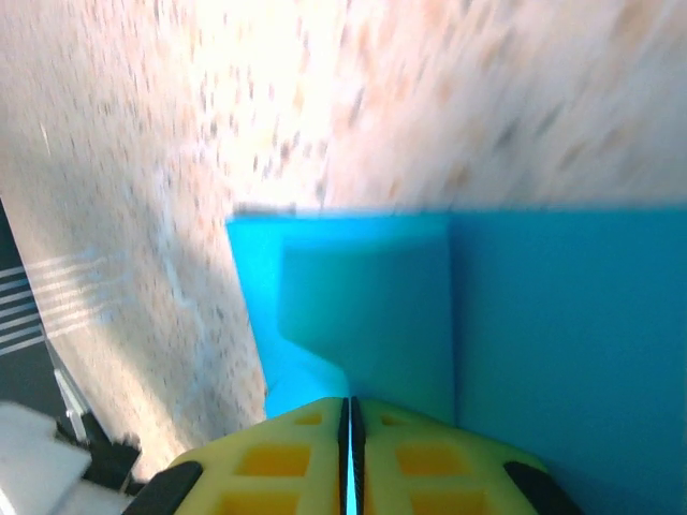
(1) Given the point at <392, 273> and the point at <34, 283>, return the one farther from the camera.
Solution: The point at <34, 283>
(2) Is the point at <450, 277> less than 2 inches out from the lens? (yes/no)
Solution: No
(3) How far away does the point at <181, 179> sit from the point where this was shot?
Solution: 5.0 inches
